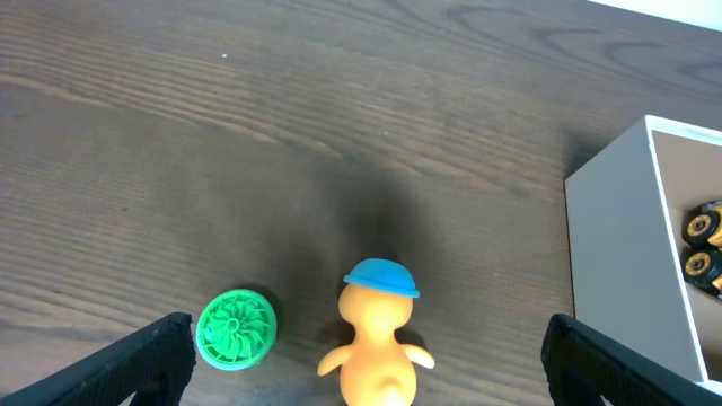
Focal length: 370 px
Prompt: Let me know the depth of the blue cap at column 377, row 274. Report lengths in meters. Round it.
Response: 0.25 meters

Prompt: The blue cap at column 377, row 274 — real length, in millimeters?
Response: 44 millimeters

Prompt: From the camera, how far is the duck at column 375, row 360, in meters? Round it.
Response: 0.23 meters

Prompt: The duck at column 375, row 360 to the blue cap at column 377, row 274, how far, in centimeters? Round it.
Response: 5 centimeters

